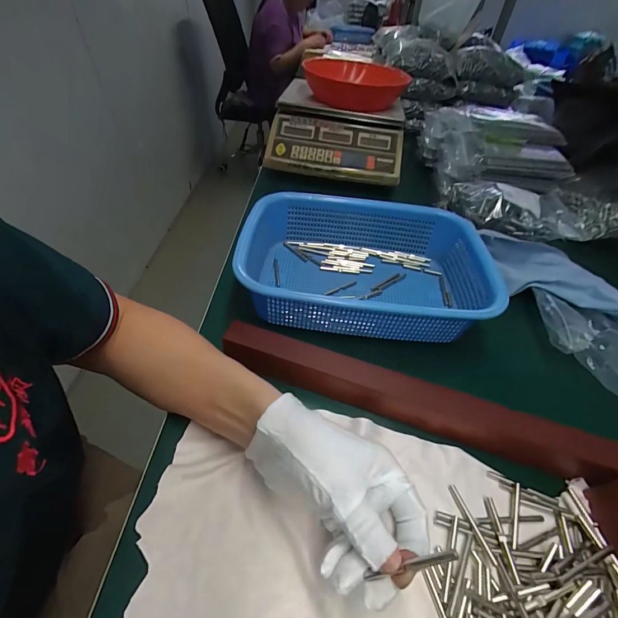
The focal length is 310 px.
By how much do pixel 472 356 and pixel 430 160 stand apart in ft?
1.444

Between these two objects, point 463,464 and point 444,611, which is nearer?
point 444,611

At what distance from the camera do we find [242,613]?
19.9 cm

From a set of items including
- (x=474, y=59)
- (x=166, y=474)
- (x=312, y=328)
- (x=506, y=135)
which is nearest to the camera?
(x=166, y=474)

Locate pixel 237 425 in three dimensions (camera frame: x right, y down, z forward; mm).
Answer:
(-53, 86, 231)

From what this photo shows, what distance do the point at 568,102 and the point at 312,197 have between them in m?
0.624

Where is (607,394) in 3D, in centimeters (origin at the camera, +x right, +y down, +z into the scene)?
(32.1, 9.2, 33.7)

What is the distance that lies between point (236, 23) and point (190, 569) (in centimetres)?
206.3

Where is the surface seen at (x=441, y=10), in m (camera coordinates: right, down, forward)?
(0.352, -0.793, 0.835)

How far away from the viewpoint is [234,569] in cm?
21.2

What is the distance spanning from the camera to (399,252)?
0.465 metres

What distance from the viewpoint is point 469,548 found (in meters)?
0.229

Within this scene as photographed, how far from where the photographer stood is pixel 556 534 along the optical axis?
0.240 m

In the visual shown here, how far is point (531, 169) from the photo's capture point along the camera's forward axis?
520 mm

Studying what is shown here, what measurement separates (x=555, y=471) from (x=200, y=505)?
0.963 ft

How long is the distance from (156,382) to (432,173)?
64.7cm

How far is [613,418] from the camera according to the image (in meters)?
0.334

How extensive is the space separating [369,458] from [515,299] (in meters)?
0.345

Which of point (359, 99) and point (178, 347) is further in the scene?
point (359, 99)

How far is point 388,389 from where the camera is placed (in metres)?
0.275

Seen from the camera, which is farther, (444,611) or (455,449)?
(455,449)

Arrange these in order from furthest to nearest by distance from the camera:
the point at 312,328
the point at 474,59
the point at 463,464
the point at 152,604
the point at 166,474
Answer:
1. the point at 474,59
2. the point at 312,328
3. the point at 463,464
4. the point at 166,474
5. the point at 152,604

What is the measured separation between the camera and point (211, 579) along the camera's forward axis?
0.208 m
